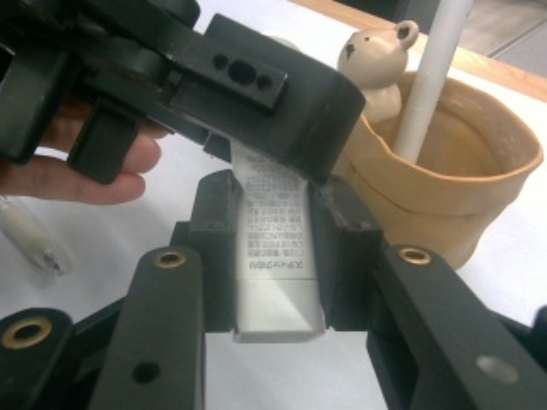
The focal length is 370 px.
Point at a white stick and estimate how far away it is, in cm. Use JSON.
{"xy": [433, 69], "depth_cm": 15.6}
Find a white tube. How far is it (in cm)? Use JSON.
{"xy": [274, 257], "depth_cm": 8.3}
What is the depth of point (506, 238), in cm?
20.6
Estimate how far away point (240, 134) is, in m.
0.077
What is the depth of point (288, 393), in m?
0.147
